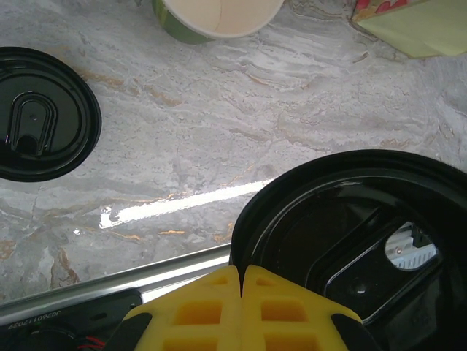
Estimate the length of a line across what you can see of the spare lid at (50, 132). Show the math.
Real size: about 8.8 cm
Opposite edges: (50, 55), (50, 179)
Apparent size = 179 - 55 = 124 px
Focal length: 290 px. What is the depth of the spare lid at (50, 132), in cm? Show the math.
Depth = focal length * real size / apparent size = 290 * 8.8 / 124 = 20.6 cm
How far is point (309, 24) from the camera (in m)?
0.305
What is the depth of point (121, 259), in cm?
30.1
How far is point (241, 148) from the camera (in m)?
0.315
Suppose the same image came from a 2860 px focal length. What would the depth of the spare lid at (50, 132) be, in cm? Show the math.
Depth = focal length * real size / apparent size = 2860 * 8.8 / 124 = 203.0 cm
